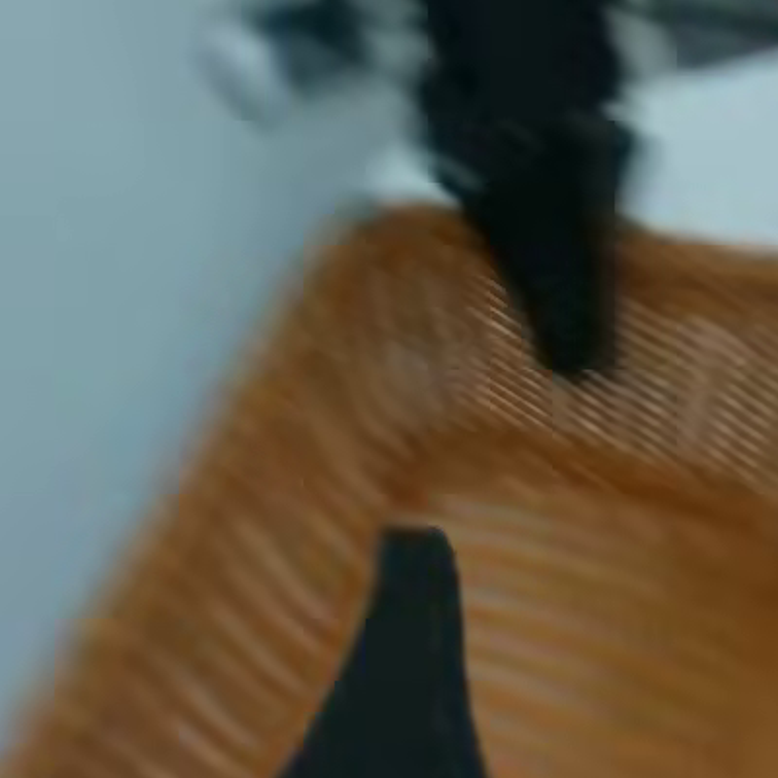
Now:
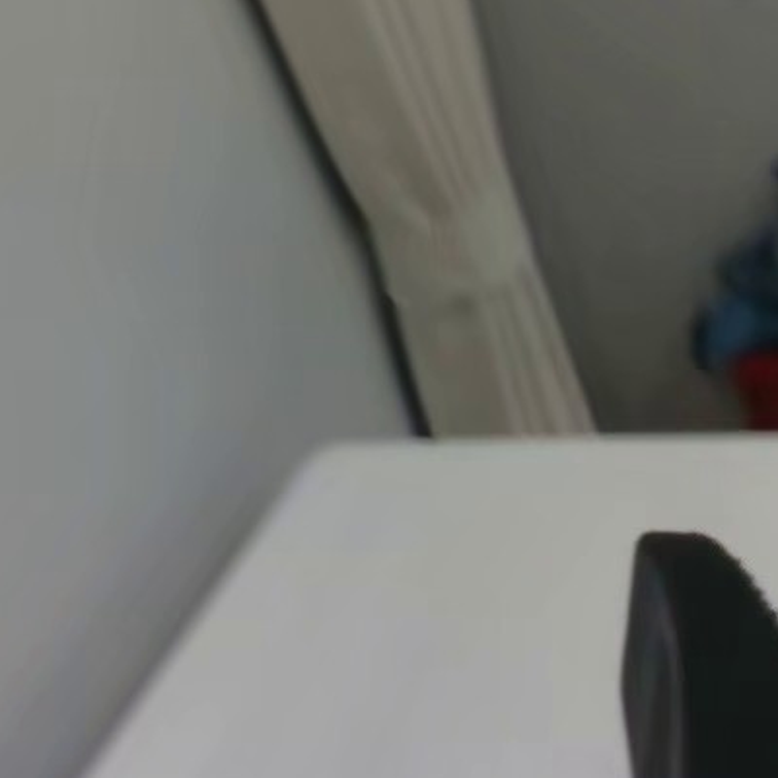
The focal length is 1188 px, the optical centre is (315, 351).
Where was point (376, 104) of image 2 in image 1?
out of view
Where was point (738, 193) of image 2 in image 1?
out of view
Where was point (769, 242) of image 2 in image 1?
out of view
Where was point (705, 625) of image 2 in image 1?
on the gripper
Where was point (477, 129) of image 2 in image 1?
out of view
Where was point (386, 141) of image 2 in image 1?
out of view
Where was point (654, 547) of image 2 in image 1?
on the gripper
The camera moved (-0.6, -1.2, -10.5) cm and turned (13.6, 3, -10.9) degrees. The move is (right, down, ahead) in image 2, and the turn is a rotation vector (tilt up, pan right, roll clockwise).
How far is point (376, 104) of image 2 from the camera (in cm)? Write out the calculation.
In image 1: out of view, so can't triangulate
Depth by eye ≈ 124.0 cm
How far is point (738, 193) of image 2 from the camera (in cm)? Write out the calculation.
In image 1: out of view, so can't triangulate
Depth by eye ≈ 146.9 cm
